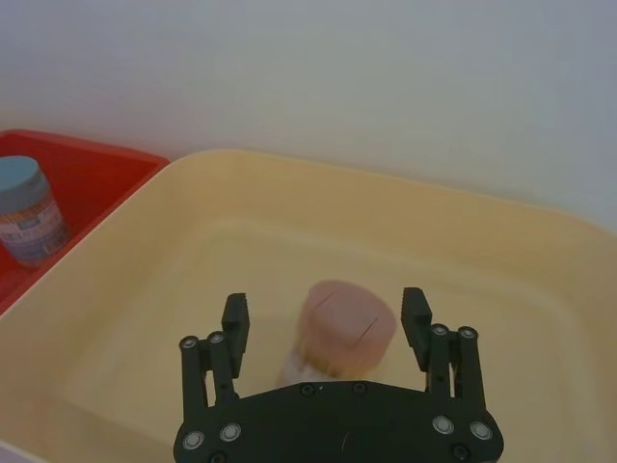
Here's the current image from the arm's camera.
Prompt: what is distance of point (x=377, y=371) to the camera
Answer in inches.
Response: 10.3 in

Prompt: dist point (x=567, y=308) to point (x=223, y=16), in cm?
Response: 34.5 cm

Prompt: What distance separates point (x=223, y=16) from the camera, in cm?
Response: 27.7 cm

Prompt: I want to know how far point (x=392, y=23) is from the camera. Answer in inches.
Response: 9.7 in

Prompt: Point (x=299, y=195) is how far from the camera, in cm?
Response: 32.7 cm

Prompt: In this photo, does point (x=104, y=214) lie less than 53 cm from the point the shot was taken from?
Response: Yes

